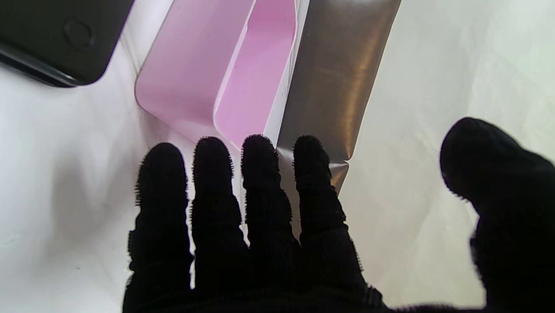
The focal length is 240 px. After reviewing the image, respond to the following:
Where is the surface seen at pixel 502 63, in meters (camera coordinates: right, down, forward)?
(0.438, -0.180, 0.469)

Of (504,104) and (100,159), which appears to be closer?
(100,159)

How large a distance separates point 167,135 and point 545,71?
26.11 inches

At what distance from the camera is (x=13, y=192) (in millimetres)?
109

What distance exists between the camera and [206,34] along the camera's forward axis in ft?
0.495

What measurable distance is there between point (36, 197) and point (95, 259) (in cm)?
6.7

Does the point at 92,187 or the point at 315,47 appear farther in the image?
the point at 315,47

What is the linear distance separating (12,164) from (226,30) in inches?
4.98

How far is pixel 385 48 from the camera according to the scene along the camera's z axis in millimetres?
525

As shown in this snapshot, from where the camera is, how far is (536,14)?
449 millimetres

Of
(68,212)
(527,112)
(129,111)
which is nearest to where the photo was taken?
(68,212)

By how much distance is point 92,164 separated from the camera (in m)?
0.143

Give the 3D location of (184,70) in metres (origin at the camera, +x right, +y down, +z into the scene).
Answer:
(-0.057, -0.052, 0.148)

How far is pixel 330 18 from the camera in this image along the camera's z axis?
55.1 centimetres

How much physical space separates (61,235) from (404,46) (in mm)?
612

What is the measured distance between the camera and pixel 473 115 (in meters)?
0.487

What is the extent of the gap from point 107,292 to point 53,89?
152mm

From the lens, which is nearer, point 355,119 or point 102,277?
point 102,277

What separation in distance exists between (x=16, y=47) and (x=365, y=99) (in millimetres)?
549

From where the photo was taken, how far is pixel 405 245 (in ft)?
1.754

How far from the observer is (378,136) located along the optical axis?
539 millimetres

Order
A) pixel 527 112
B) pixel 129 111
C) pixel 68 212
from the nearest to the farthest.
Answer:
1. pixel 68 212
2. pixel 129 111
3. pixel 527 112

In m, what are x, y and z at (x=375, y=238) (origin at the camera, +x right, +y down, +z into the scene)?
(0.223, 0.186, 0.553)
